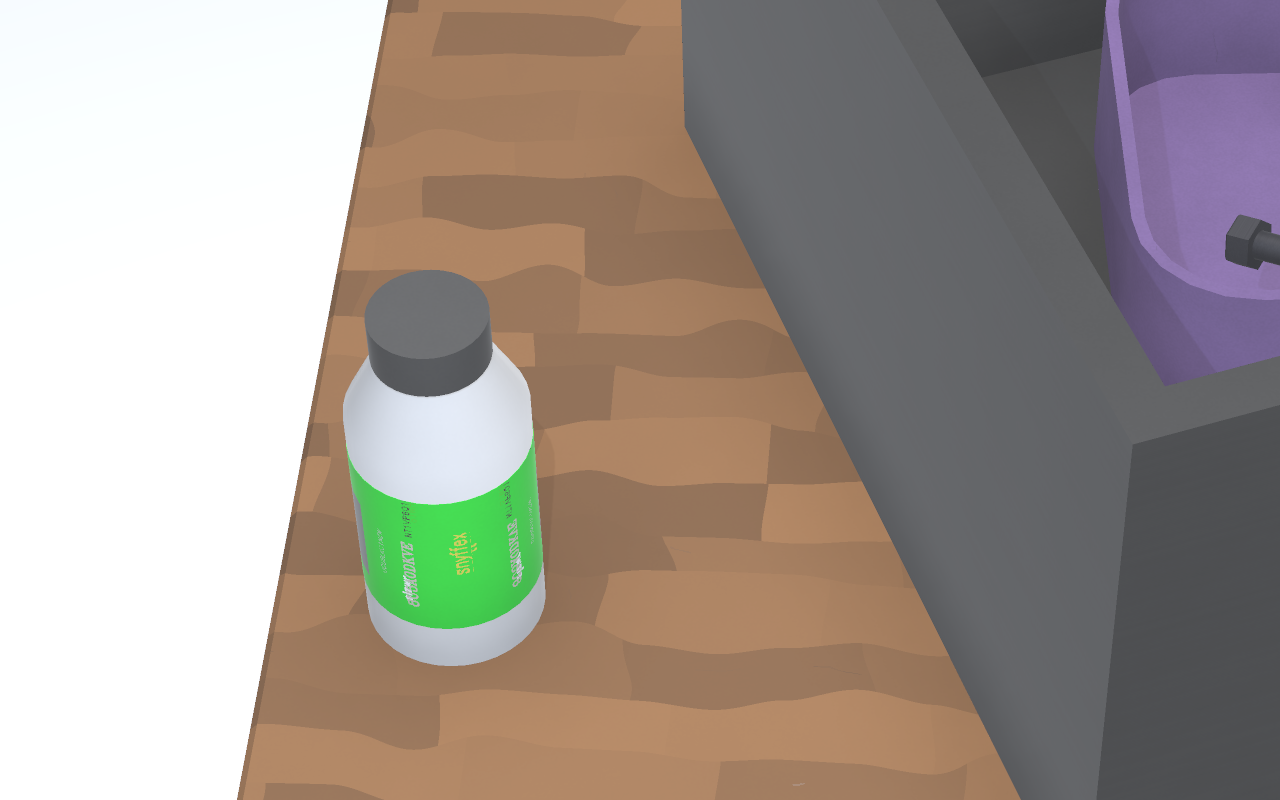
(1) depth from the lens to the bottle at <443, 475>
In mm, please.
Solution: About 865mm
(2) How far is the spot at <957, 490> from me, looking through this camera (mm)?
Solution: About 869mm
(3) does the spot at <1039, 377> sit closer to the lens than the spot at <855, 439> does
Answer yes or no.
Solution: Yes
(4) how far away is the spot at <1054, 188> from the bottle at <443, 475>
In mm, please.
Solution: About 246mm
